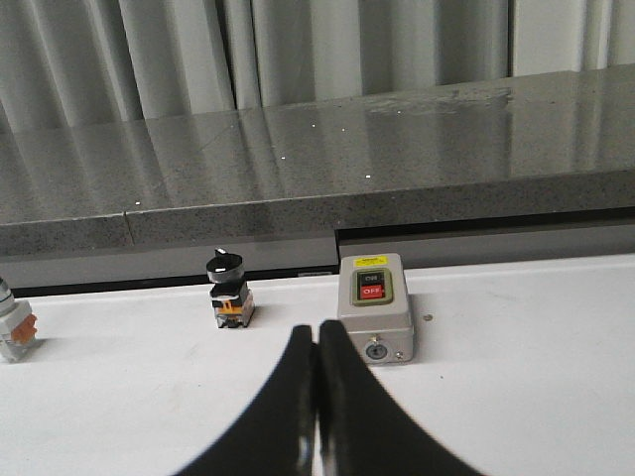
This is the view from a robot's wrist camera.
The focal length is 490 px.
A grasp on the grey box requires a jaw opening of about 0.057 m.
From the camera's viewpoint, the farther of the grey box and the black-knobbed switch is the black-knobbed switch.
